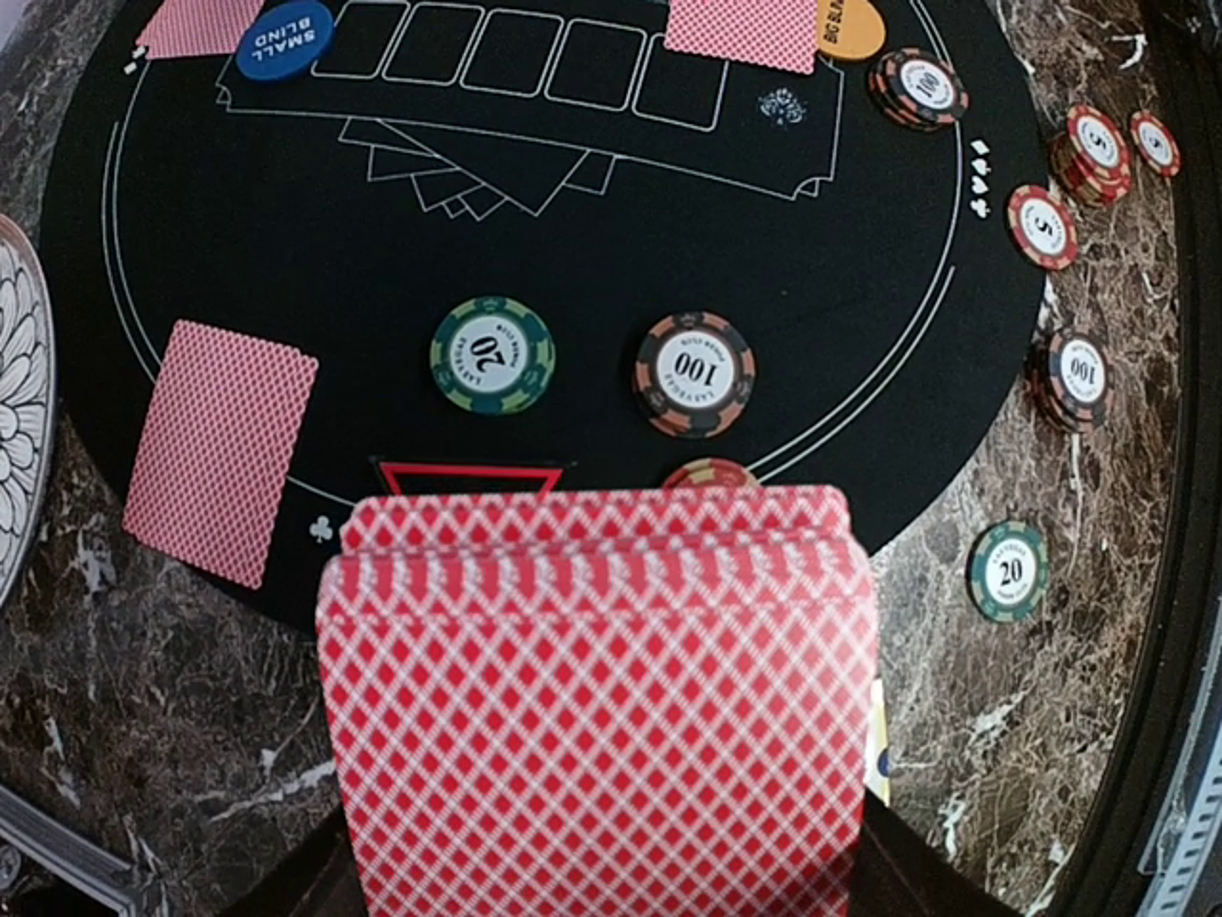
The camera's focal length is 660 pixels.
What's the camera depth reading for the green chip at pixel [493, 352]? Answer in centimetres.
Roughly 21.3 cm.

In the actual world, the dark chip at pixel [692, 373] is how far from the red triangle at pixel [468, 476]? Answer in centimetres.
Best guess: 8.2 cm.

How wide is the green chip at pixel [493, 352] from the gripper's point of view? Answer in centimetres.
Roughly 4.2 cm.

